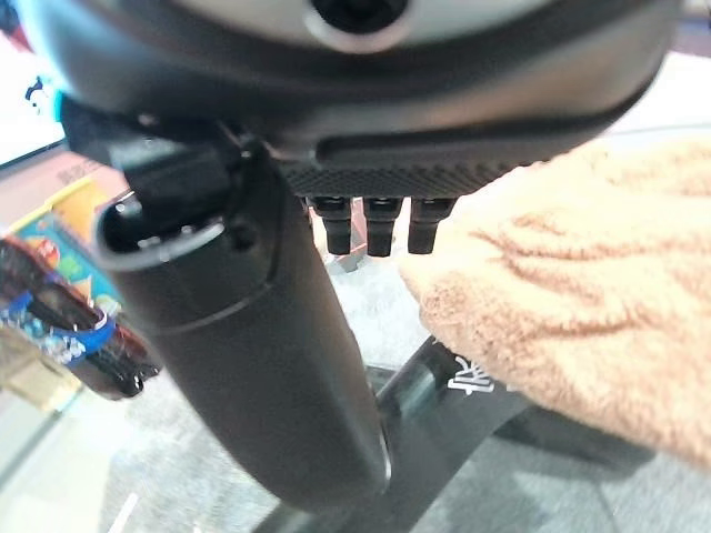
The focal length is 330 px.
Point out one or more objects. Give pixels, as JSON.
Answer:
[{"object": "cloth", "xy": [556, 289]}]

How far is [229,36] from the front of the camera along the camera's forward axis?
4.2 centimetres

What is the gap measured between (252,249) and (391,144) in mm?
29

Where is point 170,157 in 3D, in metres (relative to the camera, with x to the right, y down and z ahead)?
(-0.028, -0.018, 0.051)

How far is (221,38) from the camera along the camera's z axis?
4.2cm

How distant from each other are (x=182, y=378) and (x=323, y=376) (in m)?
0.028

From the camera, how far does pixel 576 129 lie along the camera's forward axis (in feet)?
0.165

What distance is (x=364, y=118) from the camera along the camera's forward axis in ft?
0.167

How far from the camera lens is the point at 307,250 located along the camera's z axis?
0.068 metres

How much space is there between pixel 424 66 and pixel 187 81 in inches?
1.28

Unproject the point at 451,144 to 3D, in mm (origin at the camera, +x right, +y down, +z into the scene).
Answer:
(16, -21, 54)

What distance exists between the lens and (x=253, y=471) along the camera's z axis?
82mm

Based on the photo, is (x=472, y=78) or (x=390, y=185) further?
(x=390, y=185)

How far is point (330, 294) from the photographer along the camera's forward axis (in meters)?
0.076

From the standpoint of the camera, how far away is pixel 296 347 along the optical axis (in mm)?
68

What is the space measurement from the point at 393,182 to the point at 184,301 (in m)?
0.049

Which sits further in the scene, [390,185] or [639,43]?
[390,185]
